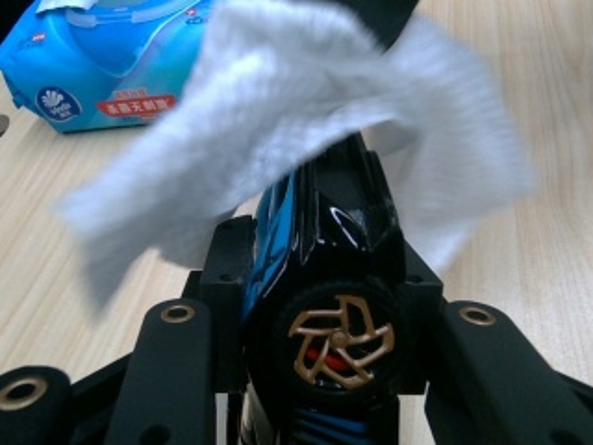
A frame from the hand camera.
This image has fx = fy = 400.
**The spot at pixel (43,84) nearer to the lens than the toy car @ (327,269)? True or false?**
false

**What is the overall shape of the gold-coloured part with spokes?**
Round, like a disc

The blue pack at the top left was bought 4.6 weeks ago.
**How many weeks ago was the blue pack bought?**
The blue pack was bought 4.6 weeks ago.

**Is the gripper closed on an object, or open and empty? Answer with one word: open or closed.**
Closed

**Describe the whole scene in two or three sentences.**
A black gripper holds a glossy black toy car with blue markings and a gold-coloured wheel. A crumpled white wipe or tissue is draped over the car, partly blurred. Behind it, a blue pack of wipes sits on a light wood-grain surface.

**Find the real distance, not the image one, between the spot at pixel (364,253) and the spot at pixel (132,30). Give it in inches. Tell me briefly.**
I get 9.7 inches.

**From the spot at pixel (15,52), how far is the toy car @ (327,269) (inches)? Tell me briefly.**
It's about 12.0 inches.

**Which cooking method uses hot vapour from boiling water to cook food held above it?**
Steaming

